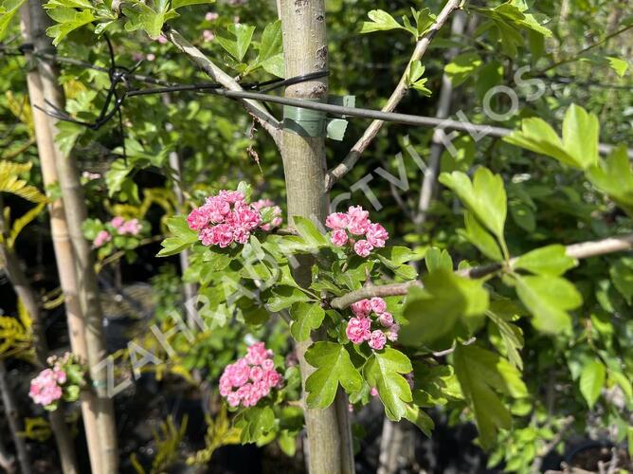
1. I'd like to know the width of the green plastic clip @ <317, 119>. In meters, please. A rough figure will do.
0.03
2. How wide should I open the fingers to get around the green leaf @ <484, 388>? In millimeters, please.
35
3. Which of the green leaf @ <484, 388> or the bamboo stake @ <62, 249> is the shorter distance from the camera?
green leaf
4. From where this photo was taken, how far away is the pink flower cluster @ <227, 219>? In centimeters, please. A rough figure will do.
47
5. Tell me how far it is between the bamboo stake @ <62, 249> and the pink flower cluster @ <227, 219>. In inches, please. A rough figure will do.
14
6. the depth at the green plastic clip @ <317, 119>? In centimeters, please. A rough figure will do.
47
